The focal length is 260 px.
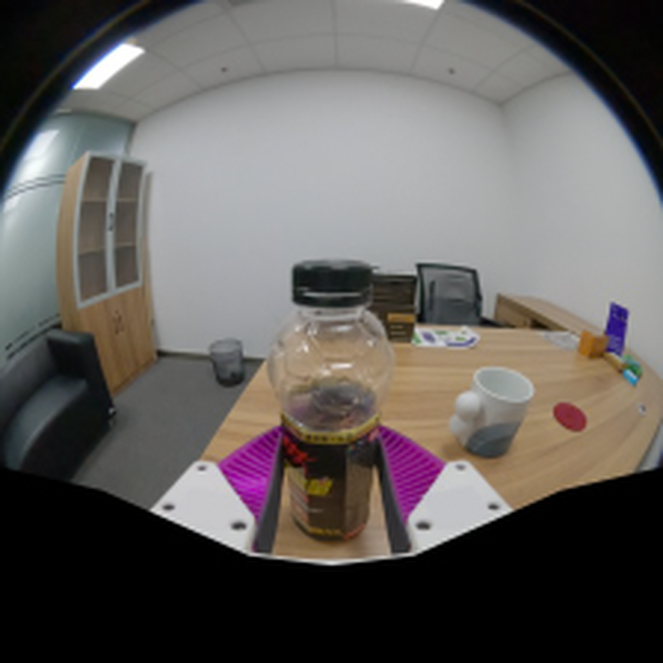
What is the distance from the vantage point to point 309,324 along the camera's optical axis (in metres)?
0.104

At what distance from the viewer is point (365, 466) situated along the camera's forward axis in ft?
0.393

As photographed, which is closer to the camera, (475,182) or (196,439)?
(196,439)

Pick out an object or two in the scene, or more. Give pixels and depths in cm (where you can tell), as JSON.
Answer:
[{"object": "wooden cabinet", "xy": [105, 253]}, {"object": "white mug", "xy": [495, 409], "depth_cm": 23.9}, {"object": "clear plastic bottle", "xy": [330, 386]}, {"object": "wooden table", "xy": [445, 362], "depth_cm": 52.9}, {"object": "bin", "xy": [226, 359], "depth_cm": 170.8}]

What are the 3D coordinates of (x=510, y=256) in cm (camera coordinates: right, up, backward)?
(144.8, 60.4, -167.6)

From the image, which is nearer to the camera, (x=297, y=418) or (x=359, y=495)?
(x=297, y=418)

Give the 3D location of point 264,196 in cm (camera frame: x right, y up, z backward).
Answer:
(-49.8, 97.2, -166.4)

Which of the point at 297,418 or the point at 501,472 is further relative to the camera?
the point at 501,472

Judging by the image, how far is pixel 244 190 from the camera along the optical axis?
1.650 m

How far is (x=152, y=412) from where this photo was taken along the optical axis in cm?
133.5

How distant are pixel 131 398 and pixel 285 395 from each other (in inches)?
80.84

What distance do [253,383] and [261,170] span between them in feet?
5.786

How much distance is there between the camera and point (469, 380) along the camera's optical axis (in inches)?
17.73

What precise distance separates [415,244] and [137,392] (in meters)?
2.375

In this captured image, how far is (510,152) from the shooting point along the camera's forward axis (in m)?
1.365

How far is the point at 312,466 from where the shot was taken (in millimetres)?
111

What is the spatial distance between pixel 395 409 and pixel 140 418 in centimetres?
167.0

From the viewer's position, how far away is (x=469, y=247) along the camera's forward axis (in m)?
1.691
